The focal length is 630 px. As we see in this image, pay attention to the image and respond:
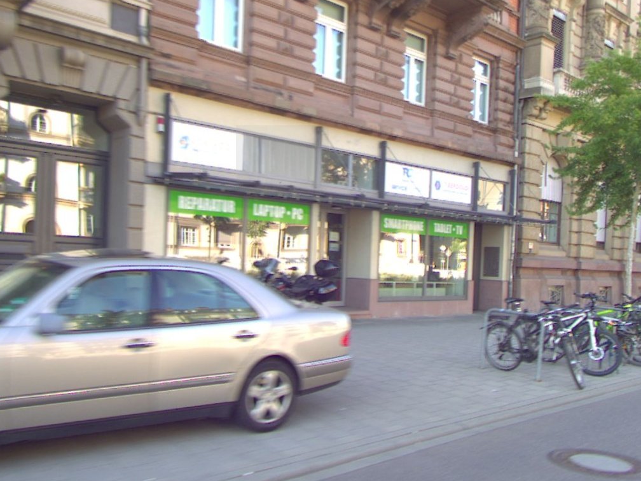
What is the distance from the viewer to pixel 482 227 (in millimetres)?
19307

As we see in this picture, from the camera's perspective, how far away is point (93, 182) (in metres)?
12.0

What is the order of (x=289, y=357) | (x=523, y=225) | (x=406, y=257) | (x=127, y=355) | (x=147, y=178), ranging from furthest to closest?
(x=523, y=225), (x=406, y=257), (x=147, y=178), (x=289, y=357), (x=127, y=355)

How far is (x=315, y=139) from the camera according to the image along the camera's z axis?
45.2ft

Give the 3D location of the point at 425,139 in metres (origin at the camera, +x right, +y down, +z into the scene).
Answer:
(2.61, -2.42, 16.16)

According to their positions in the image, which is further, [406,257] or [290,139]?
[406,257]

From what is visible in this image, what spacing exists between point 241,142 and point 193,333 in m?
7.97

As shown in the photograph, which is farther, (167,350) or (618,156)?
(618,156)

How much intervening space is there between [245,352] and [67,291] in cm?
147

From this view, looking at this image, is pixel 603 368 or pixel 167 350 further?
pixel 603 368

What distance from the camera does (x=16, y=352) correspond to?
13.3ft

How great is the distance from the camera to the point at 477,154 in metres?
17.7

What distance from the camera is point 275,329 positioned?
212 inches

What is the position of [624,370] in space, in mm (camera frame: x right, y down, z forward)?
(4365, 1811, 9287)

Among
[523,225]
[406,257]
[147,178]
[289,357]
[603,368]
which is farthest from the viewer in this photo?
[523,225]

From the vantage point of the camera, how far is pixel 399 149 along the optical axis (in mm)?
15676

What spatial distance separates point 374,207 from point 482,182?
5992 mm

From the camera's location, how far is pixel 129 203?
427 inches

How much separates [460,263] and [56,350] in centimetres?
1473

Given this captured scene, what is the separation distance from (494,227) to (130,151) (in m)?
11.9

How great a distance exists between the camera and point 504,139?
18.7 metres

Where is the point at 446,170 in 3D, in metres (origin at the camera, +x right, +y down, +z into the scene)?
(3.27, -1.74, 16.79)

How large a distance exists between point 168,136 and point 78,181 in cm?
264
